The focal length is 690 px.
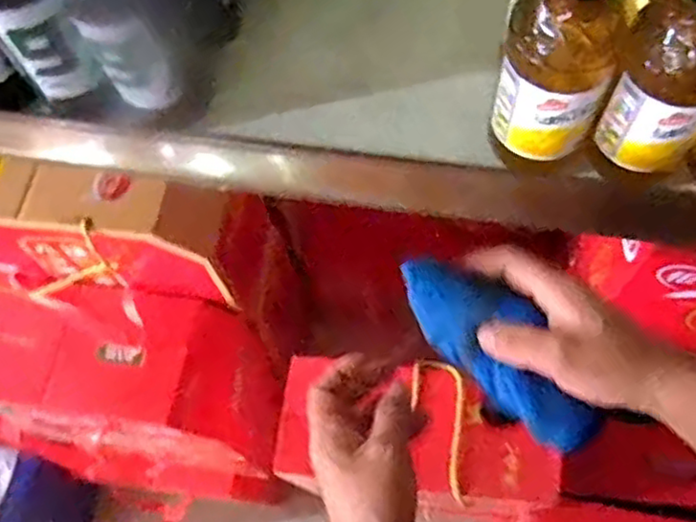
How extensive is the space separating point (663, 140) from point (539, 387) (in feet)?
0.599

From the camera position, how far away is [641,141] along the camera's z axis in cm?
44.6

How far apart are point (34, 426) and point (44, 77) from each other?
0.432 metres

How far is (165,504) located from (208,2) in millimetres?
999

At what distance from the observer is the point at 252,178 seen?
1.795 ft

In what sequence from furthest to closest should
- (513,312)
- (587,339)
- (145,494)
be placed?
1. (145,494)
2. (513,312)
3. (587,339)

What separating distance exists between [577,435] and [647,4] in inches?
11.14

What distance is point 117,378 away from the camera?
2.445 ft

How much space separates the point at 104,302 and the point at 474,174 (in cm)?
44.8

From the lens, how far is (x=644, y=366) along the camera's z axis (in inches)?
14.81

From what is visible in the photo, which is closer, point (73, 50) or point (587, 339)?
point (587, 339)

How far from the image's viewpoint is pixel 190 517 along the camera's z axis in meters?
1.282

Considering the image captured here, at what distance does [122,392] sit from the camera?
0.747 m

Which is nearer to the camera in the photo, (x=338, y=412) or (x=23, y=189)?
(x=338, y=412)

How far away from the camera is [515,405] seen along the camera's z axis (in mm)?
413

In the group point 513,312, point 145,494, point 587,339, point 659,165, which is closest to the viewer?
point 587,339

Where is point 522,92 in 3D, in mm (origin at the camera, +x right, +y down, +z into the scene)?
(113, -109, 432)

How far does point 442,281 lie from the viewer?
43.0 cm

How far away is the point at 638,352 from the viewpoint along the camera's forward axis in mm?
376

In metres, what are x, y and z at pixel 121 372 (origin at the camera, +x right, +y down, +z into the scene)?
(-0.235, 0.115, 0.746)

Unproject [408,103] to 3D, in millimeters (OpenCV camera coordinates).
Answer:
(52, -133, 572)

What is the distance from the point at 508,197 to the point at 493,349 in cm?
16.7

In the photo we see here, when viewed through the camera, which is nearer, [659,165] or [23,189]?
[659,165]
